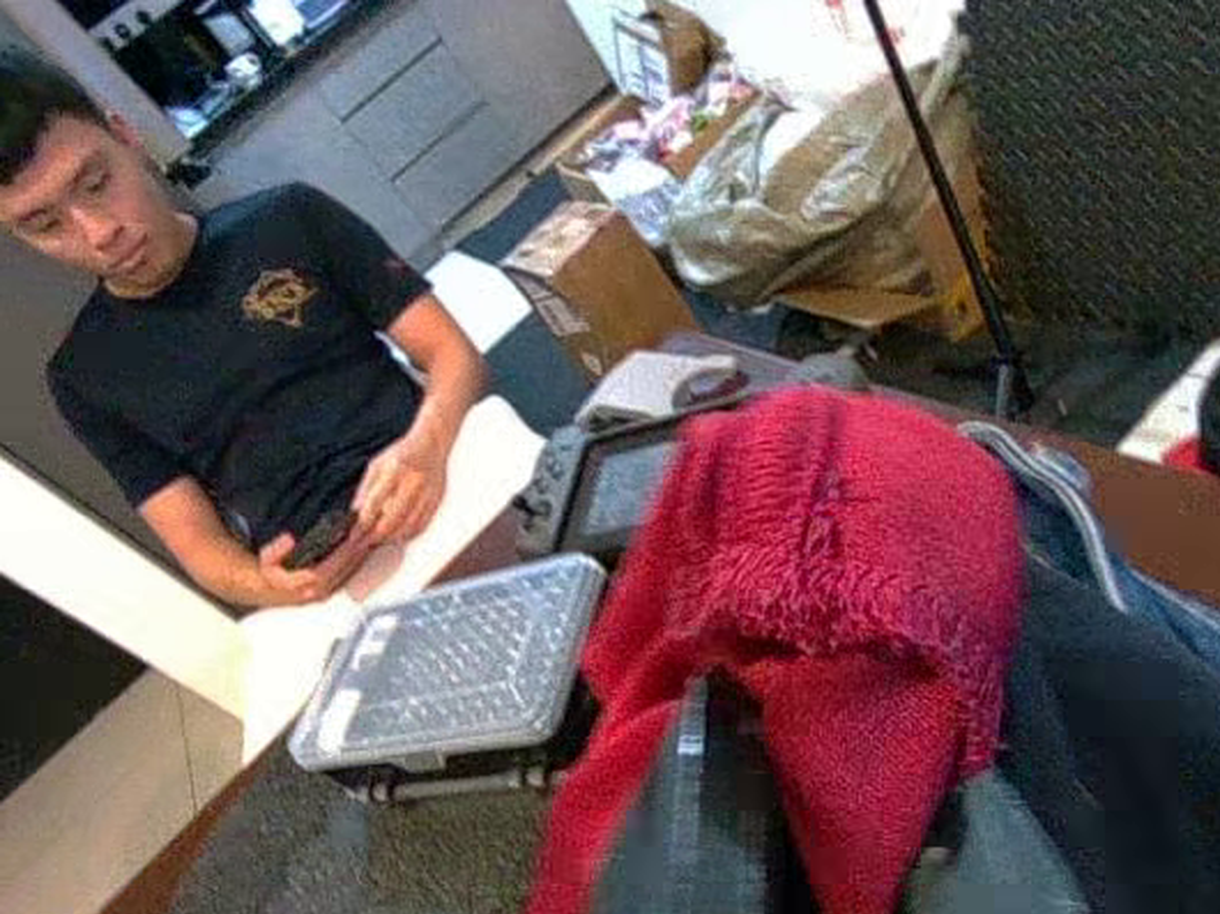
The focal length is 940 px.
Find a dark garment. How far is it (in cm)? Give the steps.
Pixel: (247, 381)
Edge pixels: (115, 478), (398, 256)
Apparent span = √((398 - 115)² + (478 - 256)²) = 360 px
True span ≈ 42.9 cm
Depth = focal length · true span / apparent span = 940 · 42.9 / 360 = 112.0 cm
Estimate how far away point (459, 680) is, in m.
0.39
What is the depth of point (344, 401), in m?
1.12
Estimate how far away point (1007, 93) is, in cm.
127.4
